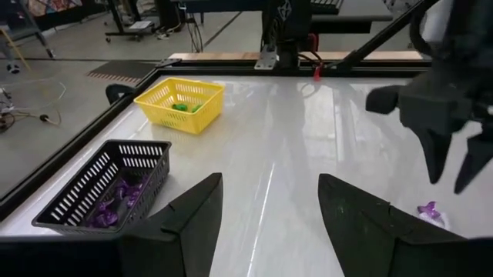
Along the tool's pointing axis, how far past the tip is the black basket @ (129, 158)?
270 mm

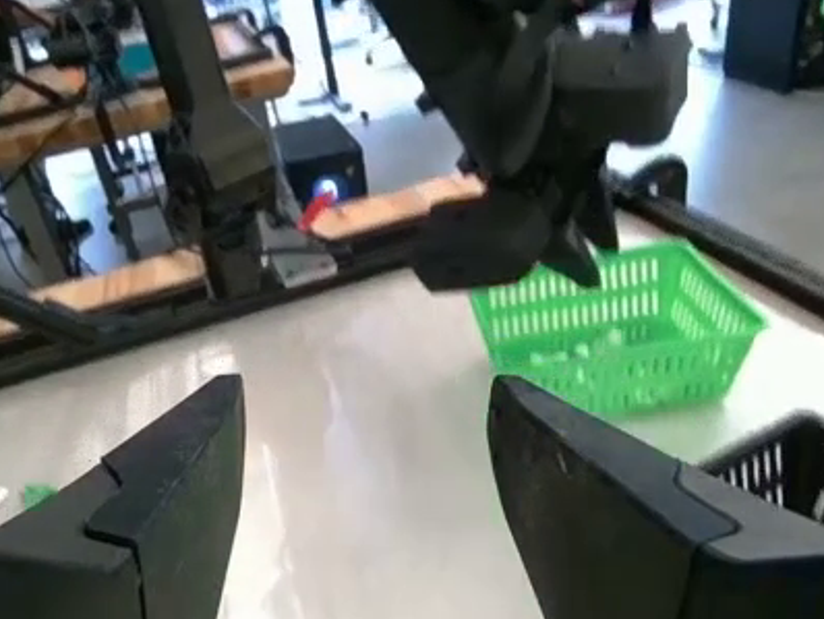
Along the tool's pointing axis, how far past the tip is the black basket @ (800, 466)?
167 mm

